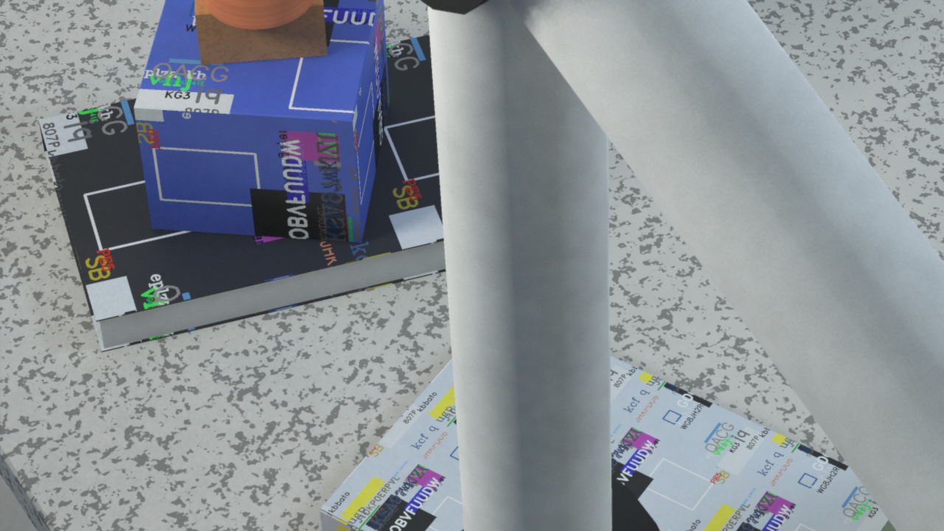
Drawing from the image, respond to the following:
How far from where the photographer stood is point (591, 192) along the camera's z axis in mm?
958

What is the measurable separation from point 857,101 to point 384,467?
16.05 inches

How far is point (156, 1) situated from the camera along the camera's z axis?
1.683m

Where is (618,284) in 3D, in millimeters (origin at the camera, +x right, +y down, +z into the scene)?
(81, 10, 1507)

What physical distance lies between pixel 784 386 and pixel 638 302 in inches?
3.87

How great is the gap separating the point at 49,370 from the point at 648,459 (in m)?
0.335

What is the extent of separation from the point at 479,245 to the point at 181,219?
0.557 m

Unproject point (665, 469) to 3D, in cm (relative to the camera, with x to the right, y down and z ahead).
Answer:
(9.8, 10.3, 137.3)

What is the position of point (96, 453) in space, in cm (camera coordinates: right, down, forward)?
(-19.8, 9.9, 143.0)

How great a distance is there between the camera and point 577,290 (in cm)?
98.5

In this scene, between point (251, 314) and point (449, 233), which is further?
point (251, 314)

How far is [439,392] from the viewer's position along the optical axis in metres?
1.412

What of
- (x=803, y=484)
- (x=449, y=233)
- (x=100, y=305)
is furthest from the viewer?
(x=100, y=305)

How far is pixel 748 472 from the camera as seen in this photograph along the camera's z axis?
1.370 m

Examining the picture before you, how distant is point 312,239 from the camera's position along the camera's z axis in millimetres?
1499

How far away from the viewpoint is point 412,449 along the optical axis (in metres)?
1.386

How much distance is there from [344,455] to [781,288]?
63.3cm

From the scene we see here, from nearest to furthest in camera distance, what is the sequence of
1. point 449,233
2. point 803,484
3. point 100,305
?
point 449,233 < point 803,484 < point 100,305

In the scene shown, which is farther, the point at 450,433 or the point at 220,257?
the point at 220,257

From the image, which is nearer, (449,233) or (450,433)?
(449,233)

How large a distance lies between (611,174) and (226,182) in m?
0.233

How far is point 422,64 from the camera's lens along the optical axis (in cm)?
159.9

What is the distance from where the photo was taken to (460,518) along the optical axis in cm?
135.4
